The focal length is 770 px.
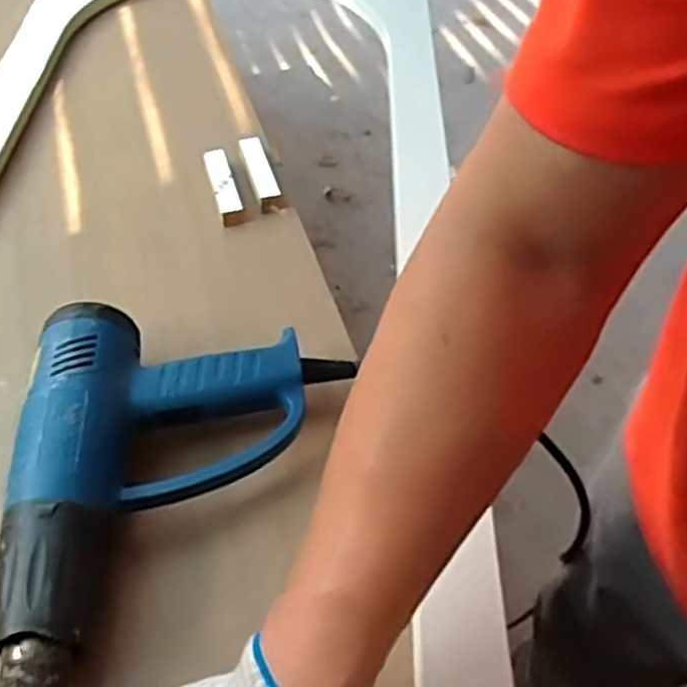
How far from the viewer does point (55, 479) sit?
44.2cm

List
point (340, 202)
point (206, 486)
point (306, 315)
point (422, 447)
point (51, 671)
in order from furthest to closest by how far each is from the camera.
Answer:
point (340, 202), point (306, 315), point (206, 486), point (51, 671), point (422, 447)

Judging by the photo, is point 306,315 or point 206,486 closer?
point 206,486

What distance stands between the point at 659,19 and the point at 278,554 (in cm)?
37.2

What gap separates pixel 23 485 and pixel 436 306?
0.27 meters

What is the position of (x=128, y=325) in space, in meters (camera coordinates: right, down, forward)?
(-0.153, -0.013, 0.531)

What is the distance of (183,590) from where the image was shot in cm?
48.5

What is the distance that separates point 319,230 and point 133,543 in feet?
4.38

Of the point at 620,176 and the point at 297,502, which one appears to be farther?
the point at 297,502

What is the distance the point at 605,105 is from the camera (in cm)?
28.4

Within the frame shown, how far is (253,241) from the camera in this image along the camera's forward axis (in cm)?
69.1

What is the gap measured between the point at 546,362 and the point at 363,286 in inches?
53.85

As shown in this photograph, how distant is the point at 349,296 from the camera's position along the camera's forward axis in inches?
66.83

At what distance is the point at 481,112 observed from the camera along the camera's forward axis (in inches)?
85.13

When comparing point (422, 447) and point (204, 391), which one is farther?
point (204, 391)

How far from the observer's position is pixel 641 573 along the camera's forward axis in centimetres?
67.6

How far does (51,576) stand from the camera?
415mm

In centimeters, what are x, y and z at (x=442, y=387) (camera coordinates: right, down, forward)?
(4.0, 1.7, 33.9)

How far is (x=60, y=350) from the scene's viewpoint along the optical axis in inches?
19.53

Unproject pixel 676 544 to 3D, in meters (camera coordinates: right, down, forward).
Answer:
(0.209, 0.126, 0.542)

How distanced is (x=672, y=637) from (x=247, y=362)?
17.39 inches

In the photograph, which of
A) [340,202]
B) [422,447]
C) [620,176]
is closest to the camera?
[620,176]

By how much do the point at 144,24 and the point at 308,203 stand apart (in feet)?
3.09
